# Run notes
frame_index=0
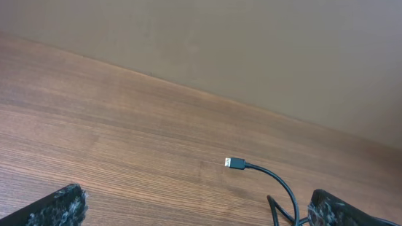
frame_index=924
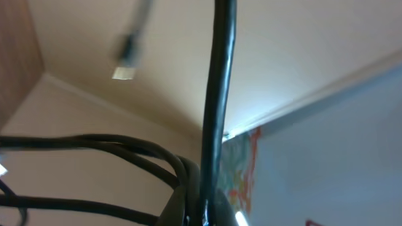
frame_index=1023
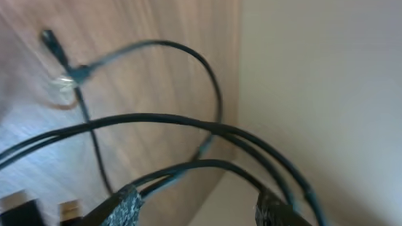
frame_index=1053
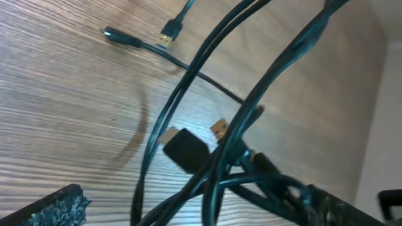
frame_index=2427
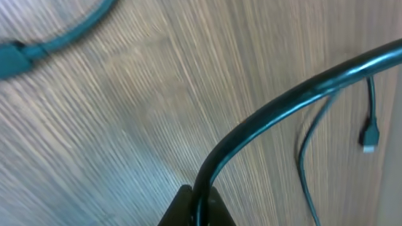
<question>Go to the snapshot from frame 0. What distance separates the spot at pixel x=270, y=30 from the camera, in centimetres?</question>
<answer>Approximately 56.8 cm</answer>
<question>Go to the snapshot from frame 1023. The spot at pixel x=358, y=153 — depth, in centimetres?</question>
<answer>Approximately 59.4 cm</answer>
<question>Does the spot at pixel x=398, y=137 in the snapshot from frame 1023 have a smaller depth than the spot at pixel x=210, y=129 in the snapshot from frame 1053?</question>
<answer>No</answer>
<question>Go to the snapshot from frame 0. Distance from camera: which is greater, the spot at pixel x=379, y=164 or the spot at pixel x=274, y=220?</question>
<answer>The spot at pixel x=379, y=164</answer>
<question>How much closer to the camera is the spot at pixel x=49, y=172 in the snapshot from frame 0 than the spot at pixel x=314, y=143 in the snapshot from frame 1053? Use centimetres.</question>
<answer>25.9 cm</answer>
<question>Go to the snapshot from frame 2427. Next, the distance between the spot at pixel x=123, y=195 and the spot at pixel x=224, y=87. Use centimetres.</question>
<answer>Approximately 11.1 cm</answer>
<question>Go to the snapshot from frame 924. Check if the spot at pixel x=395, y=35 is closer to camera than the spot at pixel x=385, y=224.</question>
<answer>Yes</answer>
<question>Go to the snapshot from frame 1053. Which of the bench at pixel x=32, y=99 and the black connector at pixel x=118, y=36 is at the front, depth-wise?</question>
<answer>The bench</answer>
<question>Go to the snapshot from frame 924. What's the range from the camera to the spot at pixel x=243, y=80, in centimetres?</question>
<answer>Approximately 63.5 cm</answer>
